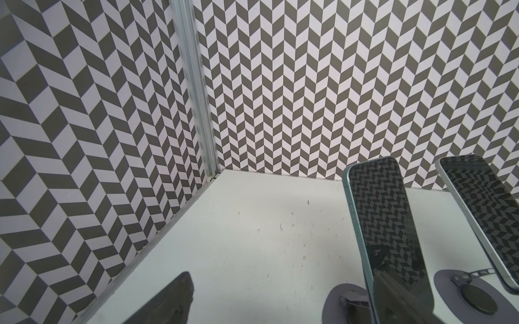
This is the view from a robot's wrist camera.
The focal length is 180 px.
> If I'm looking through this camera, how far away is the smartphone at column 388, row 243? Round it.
approximately 7 inches
